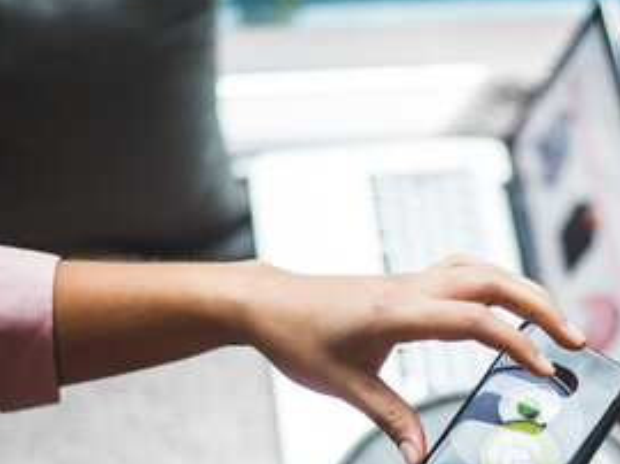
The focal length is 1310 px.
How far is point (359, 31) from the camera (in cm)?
132.9
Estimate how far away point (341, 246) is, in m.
1.052
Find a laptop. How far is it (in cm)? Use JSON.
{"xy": [483, 214], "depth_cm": 108.5}
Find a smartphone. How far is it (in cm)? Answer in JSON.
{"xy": [513, 453], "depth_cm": 74.0}
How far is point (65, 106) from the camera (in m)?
0.893
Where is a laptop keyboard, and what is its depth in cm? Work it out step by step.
Position in the image: (421, 244)
Edges: (423, 173), (442, 391)
Span in pixels = sqrt((442 - 423)^2 + (391 - 173)^2) = 219 px
Actual span: about 17.7 cm
Depth = focal length * actual span / span in pixels = 1310 * 17.7 / 219 = 105.9 cm
